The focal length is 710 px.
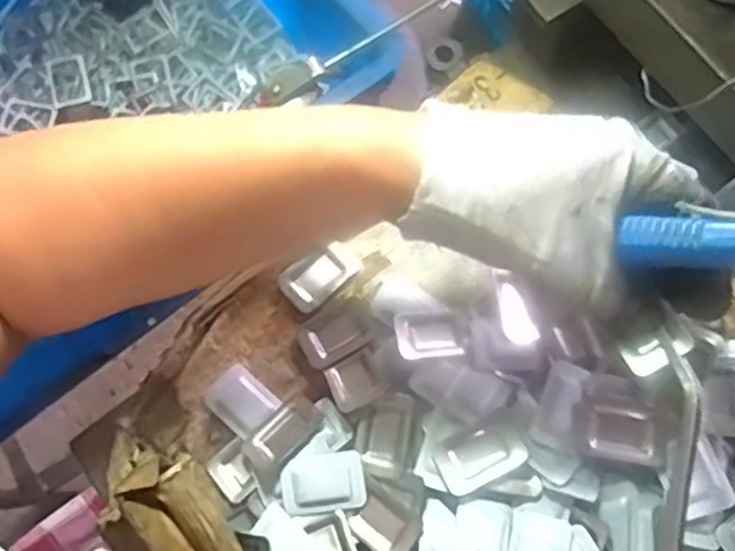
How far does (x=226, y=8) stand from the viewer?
2.242ft

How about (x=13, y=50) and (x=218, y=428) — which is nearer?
(x=218, y=428)

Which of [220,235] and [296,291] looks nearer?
[220,235]

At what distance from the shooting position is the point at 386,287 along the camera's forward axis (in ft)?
1.243

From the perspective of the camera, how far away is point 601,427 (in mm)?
315

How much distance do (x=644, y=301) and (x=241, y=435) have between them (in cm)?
20.4

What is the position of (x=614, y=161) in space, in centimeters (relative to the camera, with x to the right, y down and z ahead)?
(8.9, -4.1, 25.3)

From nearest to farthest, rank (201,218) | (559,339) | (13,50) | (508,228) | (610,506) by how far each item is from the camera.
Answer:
1. (508,228)
2. (201,218)
3. (610,506)
4. (559,339)
5. (13,50)

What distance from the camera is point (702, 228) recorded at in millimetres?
244

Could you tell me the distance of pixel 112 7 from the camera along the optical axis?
2.213 feet

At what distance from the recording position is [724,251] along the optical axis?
24.1 centimetres

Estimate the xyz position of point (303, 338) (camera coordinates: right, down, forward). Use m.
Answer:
(-0.033, 0.033, 0.367)

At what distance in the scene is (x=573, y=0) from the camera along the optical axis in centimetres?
38.7

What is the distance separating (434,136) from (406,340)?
5.25 inches

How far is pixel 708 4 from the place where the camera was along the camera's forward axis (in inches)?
13.42

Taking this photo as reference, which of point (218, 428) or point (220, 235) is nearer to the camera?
point (220, 235)

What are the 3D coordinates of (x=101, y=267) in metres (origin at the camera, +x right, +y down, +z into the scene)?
(-0.109, -0.003, 0.294)

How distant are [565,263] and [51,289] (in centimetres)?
20.9

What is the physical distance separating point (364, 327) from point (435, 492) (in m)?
0.093

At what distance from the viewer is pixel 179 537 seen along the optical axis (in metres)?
0.326

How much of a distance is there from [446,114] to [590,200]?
2.45 inches

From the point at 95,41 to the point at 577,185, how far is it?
57.0 centimetres

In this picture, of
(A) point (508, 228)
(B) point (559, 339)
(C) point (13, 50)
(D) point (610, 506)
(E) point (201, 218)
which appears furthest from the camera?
(C) point (13, 50)
